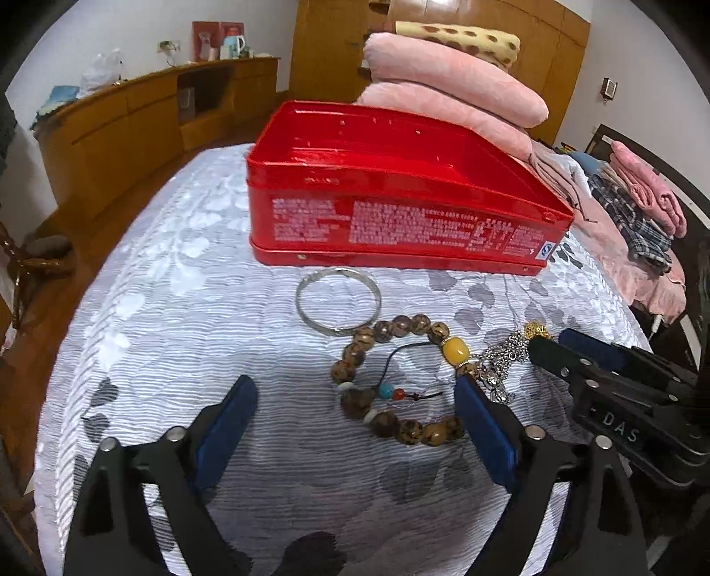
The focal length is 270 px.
The tablecloth at (178,310) lies at roughly 132 mm from the camera.
From the lens, the stacked quilts at (453,89) is about 619 mm away.
Out of the spot at (550,148) and the tin box at (400,222), closest to the camera is the tin box at (400,222).
From the camera's viewpoint, the closer of the spot at (563,254) and the spot at (520,123) is the spot at (563,254).
